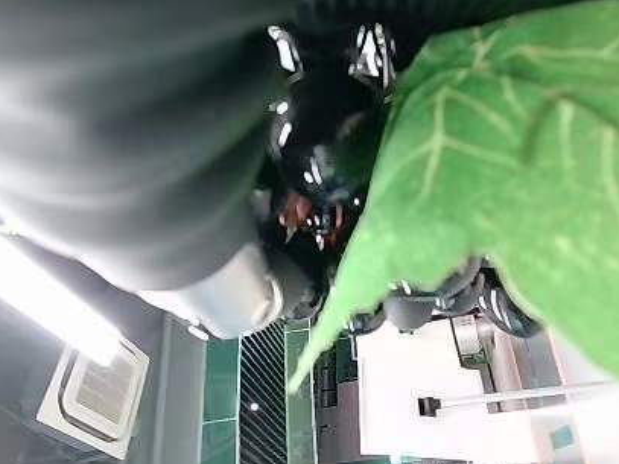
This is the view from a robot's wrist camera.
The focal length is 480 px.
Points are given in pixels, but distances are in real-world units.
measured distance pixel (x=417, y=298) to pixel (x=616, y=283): 3.7 inches
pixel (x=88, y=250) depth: 2.9 inches
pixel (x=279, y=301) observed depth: 4.2 inches
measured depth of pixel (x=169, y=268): 3.1 inches
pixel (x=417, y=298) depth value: 5.9 inches
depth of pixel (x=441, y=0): 3.0 inches
